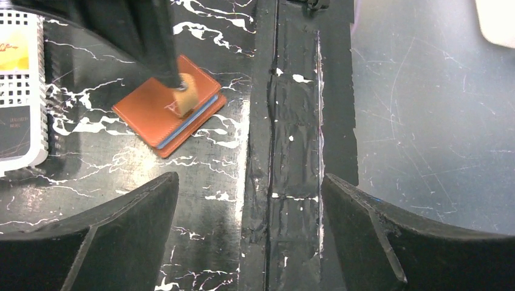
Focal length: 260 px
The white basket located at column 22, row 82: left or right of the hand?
The answer is left.
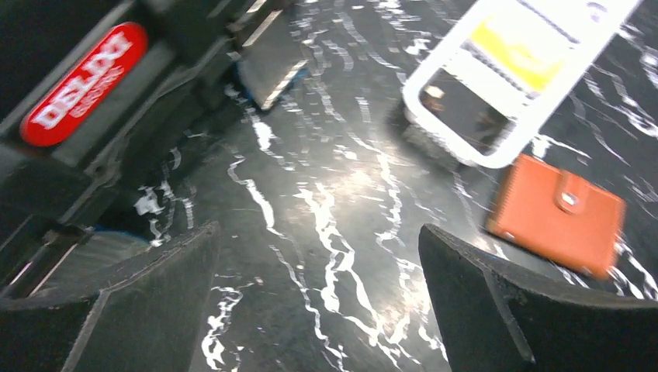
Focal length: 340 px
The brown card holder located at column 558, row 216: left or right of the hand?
The answer is right.
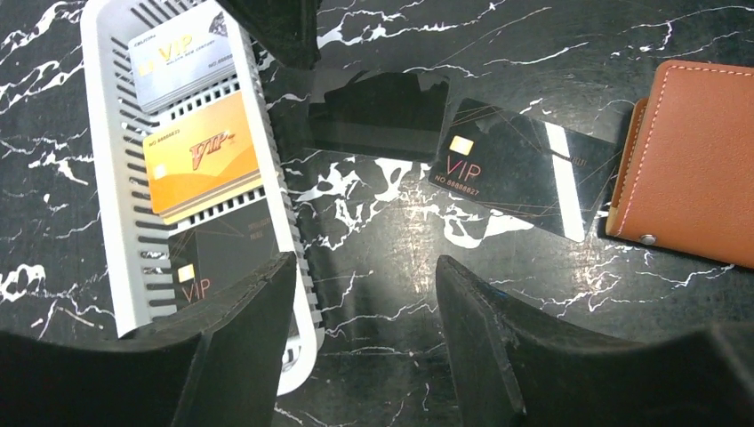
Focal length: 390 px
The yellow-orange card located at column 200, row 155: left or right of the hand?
The answer is left.
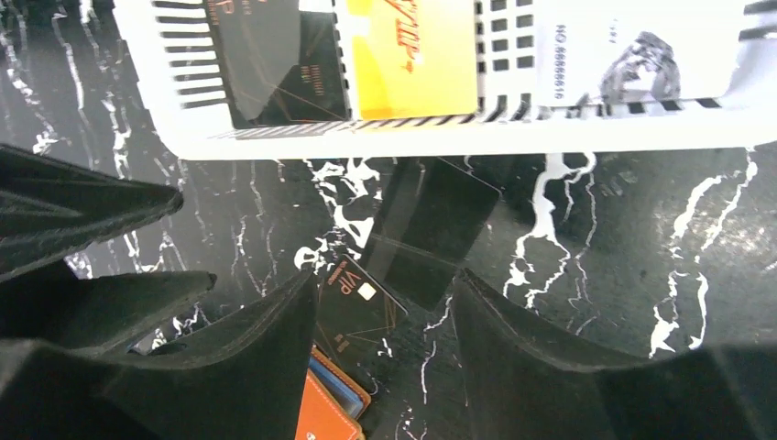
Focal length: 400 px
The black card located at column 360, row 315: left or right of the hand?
The answer is left.
